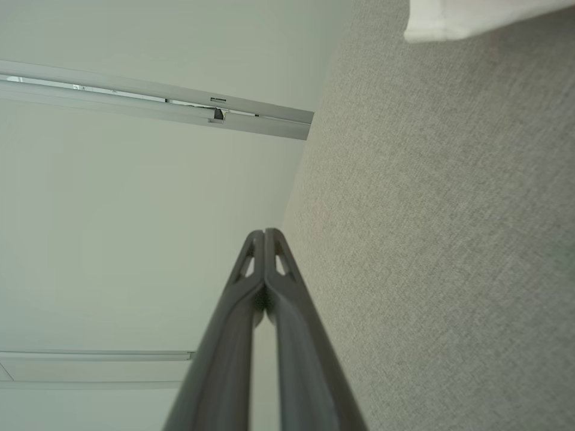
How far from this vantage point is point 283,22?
0.609 meters

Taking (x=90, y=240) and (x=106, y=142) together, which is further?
(x=90, y=240)

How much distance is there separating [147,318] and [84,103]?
0.773 meters

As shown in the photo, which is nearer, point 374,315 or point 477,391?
point 477,391

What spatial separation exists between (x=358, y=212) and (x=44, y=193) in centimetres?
81.7

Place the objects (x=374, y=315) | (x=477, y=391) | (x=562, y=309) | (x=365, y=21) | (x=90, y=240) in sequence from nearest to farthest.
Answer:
(x=562, y=309)
(x=477, y=391)
(x=374, y=315)
(x=365, y=21)
(x=90, y=240)

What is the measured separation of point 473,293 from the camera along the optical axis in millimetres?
159

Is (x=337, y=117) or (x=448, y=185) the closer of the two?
(x=448, y=185)

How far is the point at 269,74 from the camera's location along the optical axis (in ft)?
2.178

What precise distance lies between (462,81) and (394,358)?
175 millimetres

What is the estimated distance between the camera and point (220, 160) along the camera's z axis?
2.449 ft

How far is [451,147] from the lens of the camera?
0.178m

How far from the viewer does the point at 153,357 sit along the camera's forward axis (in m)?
1.149

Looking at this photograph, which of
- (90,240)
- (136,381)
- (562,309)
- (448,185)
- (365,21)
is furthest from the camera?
(136,381)

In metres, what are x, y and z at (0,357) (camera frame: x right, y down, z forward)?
(-1.099, 0.551, 0.990)

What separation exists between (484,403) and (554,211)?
9.5 cm

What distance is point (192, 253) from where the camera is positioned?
2.971 feet

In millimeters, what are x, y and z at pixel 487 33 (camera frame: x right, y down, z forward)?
(104, -95, 161)

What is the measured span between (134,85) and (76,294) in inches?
28.45

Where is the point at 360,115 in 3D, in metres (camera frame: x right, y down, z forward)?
(0.065, -0.091, 0.276)

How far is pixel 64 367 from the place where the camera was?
1074 millimetres

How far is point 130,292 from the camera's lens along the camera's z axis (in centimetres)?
95.1

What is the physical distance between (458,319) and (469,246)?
0.039 meters
